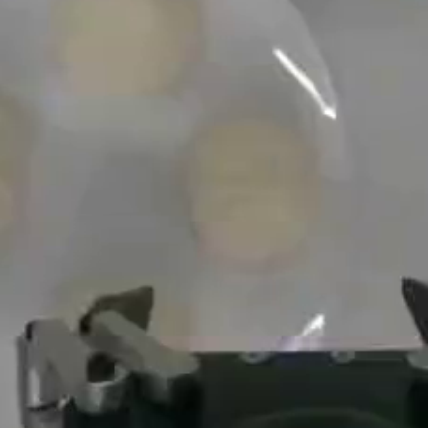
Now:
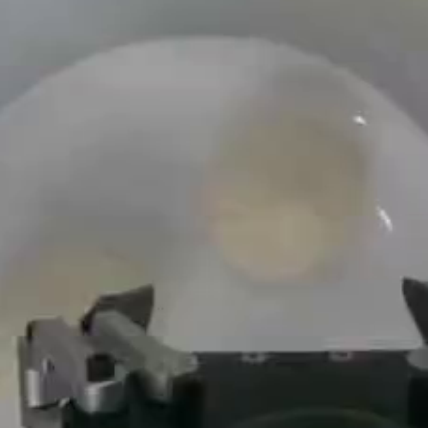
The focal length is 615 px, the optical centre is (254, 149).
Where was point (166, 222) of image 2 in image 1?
[10, 56]
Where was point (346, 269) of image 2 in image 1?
[196, 95]
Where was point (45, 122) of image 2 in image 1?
out of view
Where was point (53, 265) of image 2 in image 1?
out of view
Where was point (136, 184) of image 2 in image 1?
out of view
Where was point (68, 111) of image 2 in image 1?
out of view
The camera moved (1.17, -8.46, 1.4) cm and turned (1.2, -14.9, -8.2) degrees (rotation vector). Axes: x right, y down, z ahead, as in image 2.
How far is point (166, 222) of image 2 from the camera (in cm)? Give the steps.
In image 1: (10, 56)
Lens distortion: small
Without the rotation = (10, 56) rotated by (-1.2, 14.9, 8.2) degrees = (195, 54)
Shift in y = 54 − 222 = -168 px
Pixels from centre = 54 − 149 = -95 px
Depth = (focal length × move down − pixels from centre × move ahead) ÷ shift = (615 × (-8.46) − (-95) × 1.4) ÷ (-168) = (-5202.9 − (-133)) ÷ (-168) = -5069.9 ÷ (-168) = 30.2 cm
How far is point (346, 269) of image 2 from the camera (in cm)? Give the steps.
In image 1: (196, 95)
Lens distortion: small
Without the rotation = (196, 95) rotated by (-1.2, 14.9, 8.2) degrees = (364, 111)
Shift in y = 111 − 269 = -158 px
Pixels from centre = 111 − 149 = -38 px
Depth = (focal length × move down − pixels from centre × move ahead) ÷ shift = (615 × (-8.46) − (-38) × 1.4) ÷ (-158) = (-5202.9 − (-53.2)) ÷ (-158) = -5149.7 ÷ (-158) = 32.6 cm
